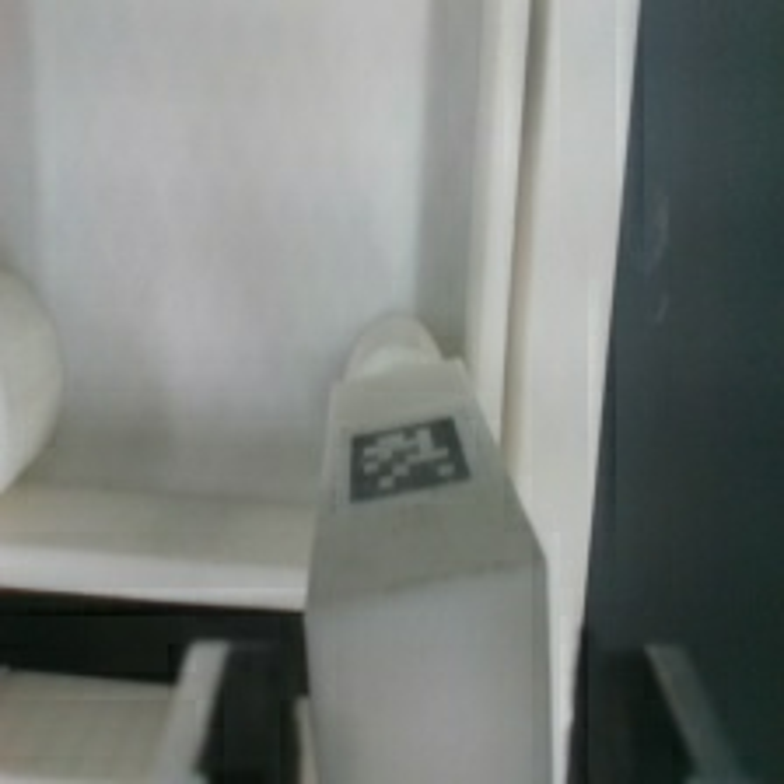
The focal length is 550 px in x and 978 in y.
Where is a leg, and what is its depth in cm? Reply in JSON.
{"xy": [414, 491], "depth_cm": 8.1}
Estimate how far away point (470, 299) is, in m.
0.16
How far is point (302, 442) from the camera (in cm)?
16.4
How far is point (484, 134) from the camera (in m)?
0.15
